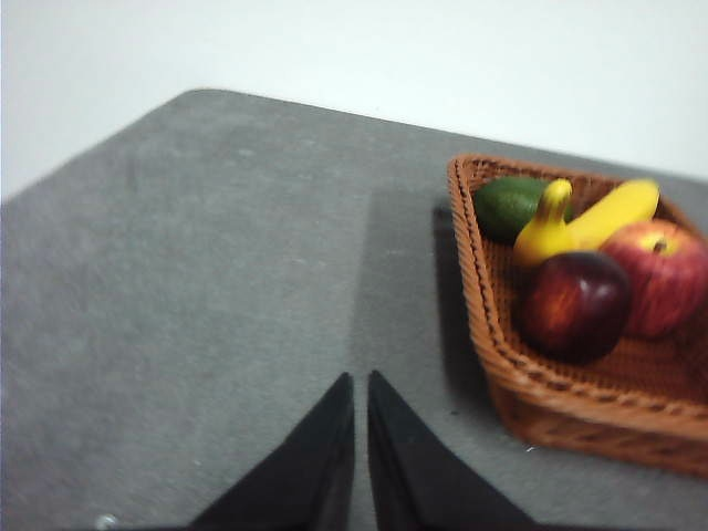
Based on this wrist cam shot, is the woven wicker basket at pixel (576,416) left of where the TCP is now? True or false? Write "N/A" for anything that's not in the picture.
False.
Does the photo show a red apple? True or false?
True.
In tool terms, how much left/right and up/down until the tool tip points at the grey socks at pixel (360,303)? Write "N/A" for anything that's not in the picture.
N/A
